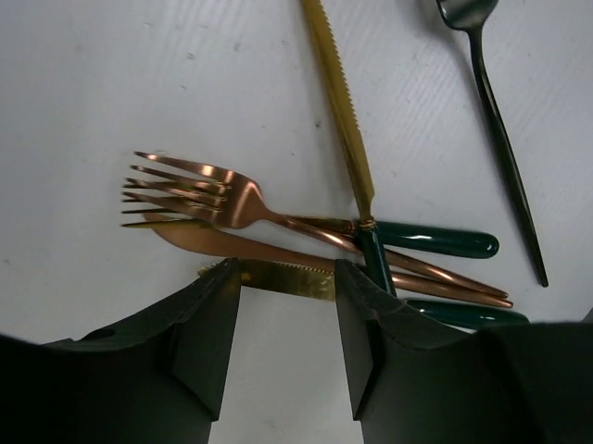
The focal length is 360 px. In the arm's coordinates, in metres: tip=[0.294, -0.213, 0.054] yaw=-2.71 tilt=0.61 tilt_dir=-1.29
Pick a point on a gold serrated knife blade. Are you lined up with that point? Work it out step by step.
Gold serrated knife blade: at (278, 277)
Spot straight below the gripper: (280, 237)
Error right in the image: about -0.002 m
Error up in the image: about -0.022 m
Image right, in the arm's axes = (cos(yaw), sin(yaw)) = (cos(-2.71), sin(-2.71)) = (-0.908, -0.418)
Image up, in the arm's axes = (-sin(yaw), cos(yaw)) = (0.418, -0.908)
Move = error right * image right + error up * image up = -0.002 * (-0.908, -0.418) + (-0.022) * (0.418, -0.908) = (-0.007, 0.021) m
New position = tip + move = (0.294, -0.213) + (-0.007, 0.021) = (0.287, -0.192) m
Distance to move = sqrt((-0.007)^2 + 0.021^2) = 0.022 m
Lined up (within 0.02 m)? 0.022 >= 0.02, so no
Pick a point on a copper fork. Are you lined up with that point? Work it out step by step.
Copper fork: at (199, 190)
Spot straight below the gripper: (280, 237)
Error right in the image: about -0.038 m
Error up in the image: about 0.027 m
Image right, in the arm's axes = (cos(yaw), sin(yaw)) = (cos(-2.71), sin(-2.71)) = (-0.908, -0.418)
Image up, in the arm's axes = (-sin(yaw), cos(yaw)) = (0.418, -0.908)
Move = error right * image right + error up * image up = -0.038 * (-0.908, -0.418) + 0.027 * (0.418, -0.908) = (0.046, -0.009) m
New position = tip + move = (0.294, -0.213) + (0.046, -0.009) = (0.340, -0.222) m
Distance to move = sqrt(0.046^2 + (-0.009)^2) = 0.047 m
Lined up (within 0.02 m)? 0.047 >= 0.02, so no
